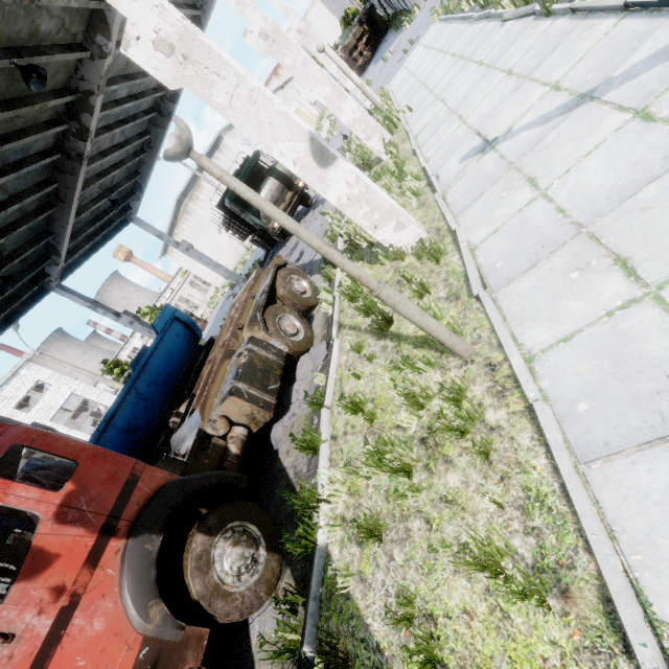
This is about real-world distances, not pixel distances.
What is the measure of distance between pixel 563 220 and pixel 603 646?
136 inches

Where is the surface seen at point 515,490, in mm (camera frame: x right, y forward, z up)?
(1382, 2549, -1191)

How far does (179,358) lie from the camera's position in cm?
1117

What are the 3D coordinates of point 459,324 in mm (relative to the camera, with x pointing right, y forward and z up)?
(1482, 3969, 118)

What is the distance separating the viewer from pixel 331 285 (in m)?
8.51

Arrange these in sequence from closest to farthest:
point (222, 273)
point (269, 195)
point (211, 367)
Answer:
point (211, 367) < point (269, 195) < point (222, 273)

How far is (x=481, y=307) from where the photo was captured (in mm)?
3809

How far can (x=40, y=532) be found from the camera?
3.17 meters

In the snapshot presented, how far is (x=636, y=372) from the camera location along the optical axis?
2.30 m

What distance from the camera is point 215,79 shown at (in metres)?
4.40

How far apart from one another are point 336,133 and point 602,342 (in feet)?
87.6

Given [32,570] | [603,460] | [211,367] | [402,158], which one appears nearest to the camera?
[603,460]

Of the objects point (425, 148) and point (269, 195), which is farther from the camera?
point (269, 195)

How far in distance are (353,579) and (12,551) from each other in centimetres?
521

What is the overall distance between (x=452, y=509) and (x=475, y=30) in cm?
1227

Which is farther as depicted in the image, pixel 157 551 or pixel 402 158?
pixel 402 158

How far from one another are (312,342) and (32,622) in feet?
18.4

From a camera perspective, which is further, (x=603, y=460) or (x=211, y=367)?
(x=211, y=367)

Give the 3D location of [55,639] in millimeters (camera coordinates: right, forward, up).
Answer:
(-2391, 2871, -2615)

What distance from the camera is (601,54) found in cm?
430

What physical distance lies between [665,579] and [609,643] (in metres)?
0.45

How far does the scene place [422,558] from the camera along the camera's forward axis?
289 centimetres

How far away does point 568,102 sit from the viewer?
437cm
